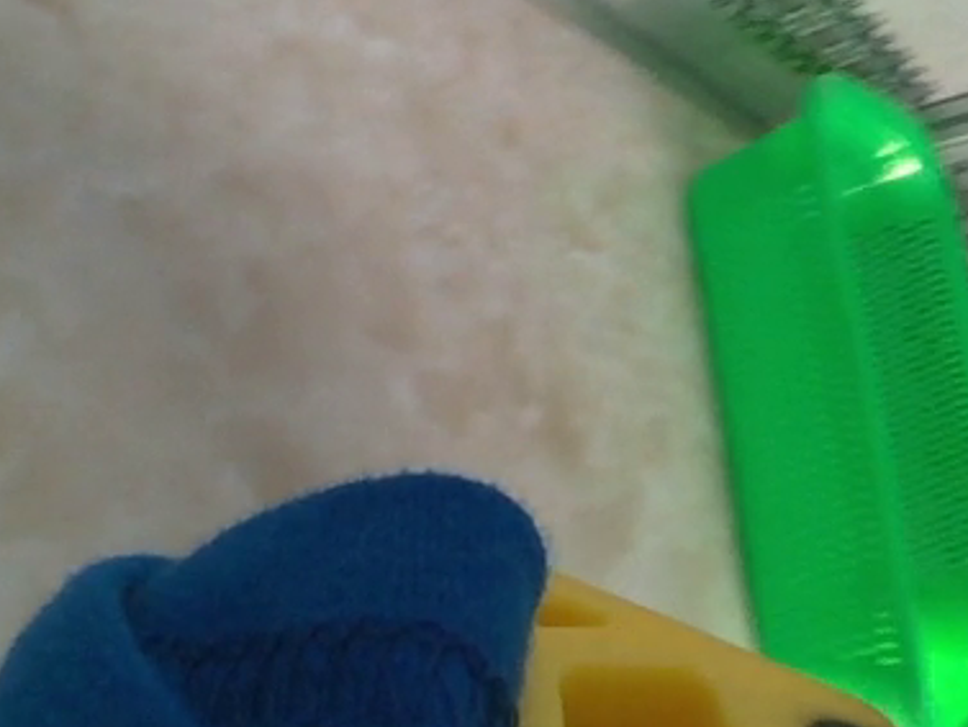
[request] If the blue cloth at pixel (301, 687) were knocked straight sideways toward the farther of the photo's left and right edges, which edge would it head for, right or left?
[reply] Right.
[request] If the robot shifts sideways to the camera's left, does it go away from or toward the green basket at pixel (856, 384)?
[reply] Away from.
